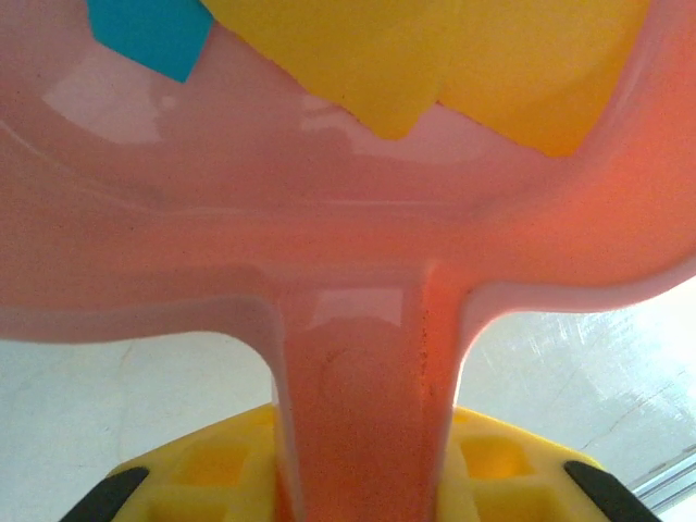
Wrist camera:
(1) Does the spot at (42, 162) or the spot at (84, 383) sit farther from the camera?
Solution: That's the spot at (84, 383).
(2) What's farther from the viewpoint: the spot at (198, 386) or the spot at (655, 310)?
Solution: The farther one is the spot at (655, 310).
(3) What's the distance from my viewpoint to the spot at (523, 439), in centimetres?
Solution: Roughly 6.8 cm from the viewpoint.
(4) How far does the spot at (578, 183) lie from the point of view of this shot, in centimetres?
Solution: The spot at (578, 183) sits about 10.2 cm away.
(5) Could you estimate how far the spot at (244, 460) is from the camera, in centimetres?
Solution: Estimated at 6.8 cm.
